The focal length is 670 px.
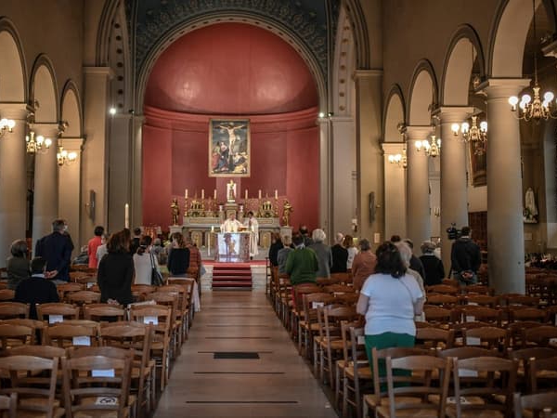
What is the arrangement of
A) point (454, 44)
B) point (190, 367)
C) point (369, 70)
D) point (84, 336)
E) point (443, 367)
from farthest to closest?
1. point (369, 70)
2. point (454, 44)
3. point (190, 367)
4. point (84, 336)
5. point (443, 367)

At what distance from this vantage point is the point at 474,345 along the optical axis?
19.9 feet

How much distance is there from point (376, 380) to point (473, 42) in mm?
9326

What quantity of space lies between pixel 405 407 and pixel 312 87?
83.8 ft

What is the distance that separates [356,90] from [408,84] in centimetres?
272

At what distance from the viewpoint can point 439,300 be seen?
8.30m

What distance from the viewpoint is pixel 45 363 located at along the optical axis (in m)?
4.24

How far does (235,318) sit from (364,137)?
297 inches

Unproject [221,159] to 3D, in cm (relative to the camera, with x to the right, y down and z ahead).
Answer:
(-257, -224, 2989)

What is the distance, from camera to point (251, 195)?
101 feet

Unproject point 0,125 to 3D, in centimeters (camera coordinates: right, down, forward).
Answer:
(-556, -166, 1309)

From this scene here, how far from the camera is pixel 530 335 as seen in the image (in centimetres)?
568

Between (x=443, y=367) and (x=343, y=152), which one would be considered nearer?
(x=443, y=367)

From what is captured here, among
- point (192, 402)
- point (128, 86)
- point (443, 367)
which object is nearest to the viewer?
point (443, 367)

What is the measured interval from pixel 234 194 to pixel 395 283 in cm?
2322

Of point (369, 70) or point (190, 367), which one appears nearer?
point (190, 367)

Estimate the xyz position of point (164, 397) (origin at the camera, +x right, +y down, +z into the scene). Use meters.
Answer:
(-1.25, 2.07, 7.29)

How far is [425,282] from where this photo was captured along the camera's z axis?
10.8 meters

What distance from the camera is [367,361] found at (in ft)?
21.4

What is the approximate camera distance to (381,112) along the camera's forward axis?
1921 centimetres

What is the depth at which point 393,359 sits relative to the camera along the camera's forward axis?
4.47 m

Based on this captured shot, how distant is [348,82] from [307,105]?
4602 millimetres

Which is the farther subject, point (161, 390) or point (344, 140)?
point (344, 140)
